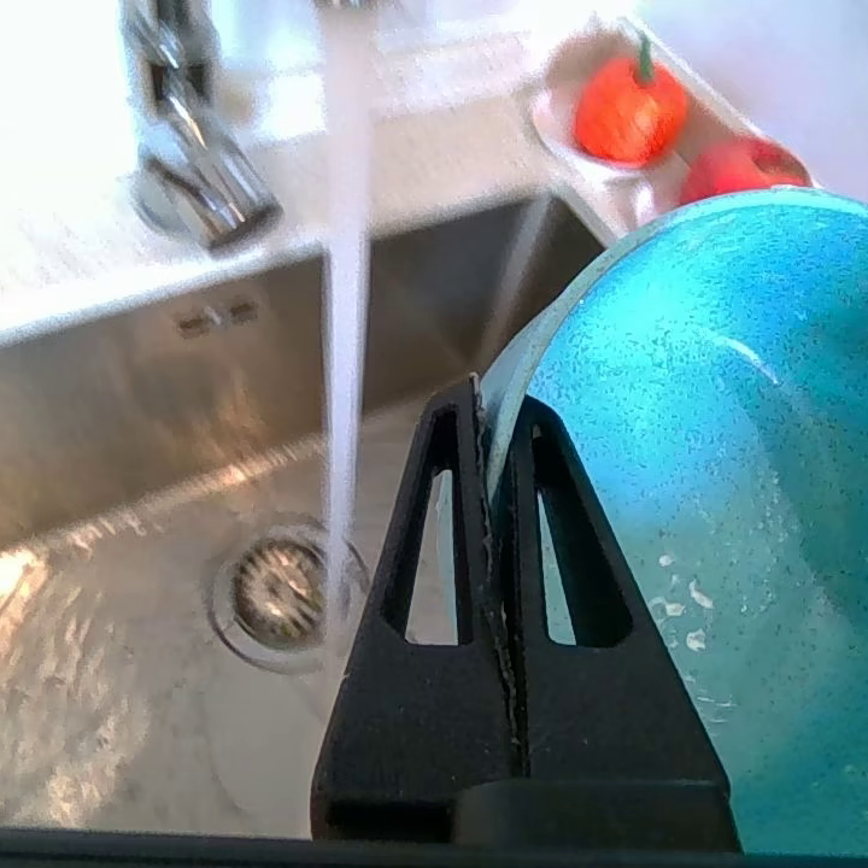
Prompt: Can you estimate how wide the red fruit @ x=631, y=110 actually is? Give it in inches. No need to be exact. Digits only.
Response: 3

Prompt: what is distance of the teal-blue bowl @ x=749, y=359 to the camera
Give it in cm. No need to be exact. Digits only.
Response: 16

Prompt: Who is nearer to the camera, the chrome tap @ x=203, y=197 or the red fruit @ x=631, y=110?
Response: chrome tap

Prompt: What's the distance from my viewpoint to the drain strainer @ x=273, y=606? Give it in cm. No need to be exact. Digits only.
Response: 56

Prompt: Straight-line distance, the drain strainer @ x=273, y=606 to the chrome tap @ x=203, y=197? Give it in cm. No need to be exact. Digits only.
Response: 31

